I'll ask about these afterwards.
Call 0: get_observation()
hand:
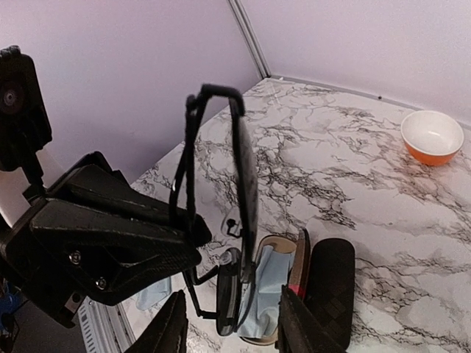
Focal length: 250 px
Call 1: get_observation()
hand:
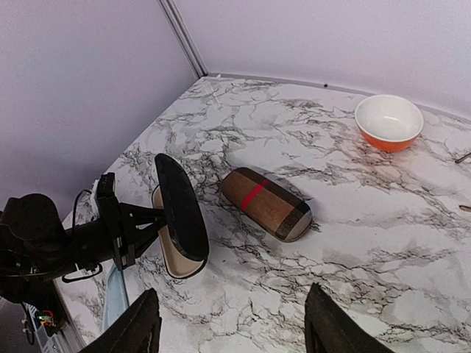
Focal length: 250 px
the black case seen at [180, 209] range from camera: 28 centimetres
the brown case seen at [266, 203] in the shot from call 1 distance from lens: 35 centimetres
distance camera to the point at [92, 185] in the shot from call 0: 12 centimetres
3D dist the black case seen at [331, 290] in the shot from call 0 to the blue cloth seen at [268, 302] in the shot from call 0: 8 centimetres
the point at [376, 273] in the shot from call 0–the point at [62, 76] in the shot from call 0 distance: 78 centimetres
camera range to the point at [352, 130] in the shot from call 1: 42 centimetres
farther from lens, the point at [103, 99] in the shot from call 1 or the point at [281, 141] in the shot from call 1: the point at [103, 99] in the shot from call 1
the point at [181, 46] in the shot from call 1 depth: 75 centimetres
